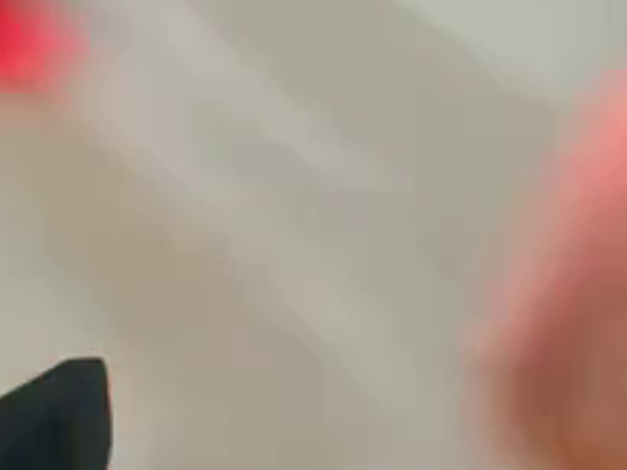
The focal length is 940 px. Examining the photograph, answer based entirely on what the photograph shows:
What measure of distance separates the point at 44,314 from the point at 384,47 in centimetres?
13.1

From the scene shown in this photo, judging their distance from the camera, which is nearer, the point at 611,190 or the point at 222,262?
the point at 611,190

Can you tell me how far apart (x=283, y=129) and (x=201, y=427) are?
0.300 ft

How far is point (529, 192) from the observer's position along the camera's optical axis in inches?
10.30

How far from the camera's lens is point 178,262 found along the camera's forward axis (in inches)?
11.03

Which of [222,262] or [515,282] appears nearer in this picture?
[515,282]

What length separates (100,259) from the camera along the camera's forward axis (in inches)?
11.28

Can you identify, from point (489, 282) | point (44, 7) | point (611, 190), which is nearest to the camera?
point (611, 190)

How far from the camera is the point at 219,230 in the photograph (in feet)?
0.919

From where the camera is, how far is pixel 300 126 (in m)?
0.283

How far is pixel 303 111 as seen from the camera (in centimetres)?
28.4

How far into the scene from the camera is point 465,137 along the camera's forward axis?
0.270m

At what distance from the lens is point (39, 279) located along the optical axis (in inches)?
11.40

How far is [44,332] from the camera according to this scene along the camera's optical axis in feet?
0.932

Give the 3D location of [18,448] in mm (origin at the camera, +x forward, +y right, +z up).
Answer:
(79, -25, -18)

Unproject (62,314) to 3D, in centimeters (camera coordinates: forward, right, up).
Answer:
(28.4, -7.6, -2.4)

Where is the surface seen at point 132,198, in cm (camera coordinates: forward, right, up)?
(29.0, -5.6, 1.1)

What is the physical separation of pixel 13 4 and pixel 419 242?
0.498 ft

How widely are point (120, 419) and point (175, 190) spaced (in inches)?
2.76

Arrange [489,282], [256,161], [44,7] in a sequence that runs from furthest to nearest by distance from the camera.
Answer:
1. [44,7]
2. [256,161]
3. [489,282]

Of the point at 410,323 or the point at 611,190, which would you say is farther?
the point at 410,323

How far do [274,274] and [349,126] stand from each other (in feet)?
0.162

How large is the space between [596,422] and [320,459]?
73mm
